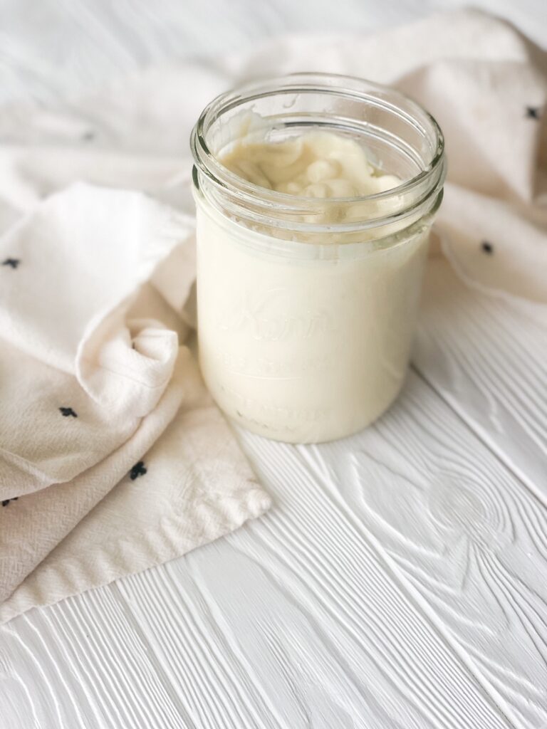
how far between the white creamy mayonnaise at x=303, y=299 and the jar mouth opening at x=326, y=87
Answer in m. 0.092 m
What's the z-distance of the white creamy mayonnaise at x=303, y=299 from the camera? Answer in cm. 43.8 cm
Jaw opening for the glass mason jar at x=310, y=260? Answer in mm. 79 mm
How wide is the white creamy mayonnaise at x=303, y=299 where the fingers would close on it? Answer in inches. 3.1 in
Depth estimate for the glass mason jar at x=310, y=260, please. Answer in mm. 427 mm
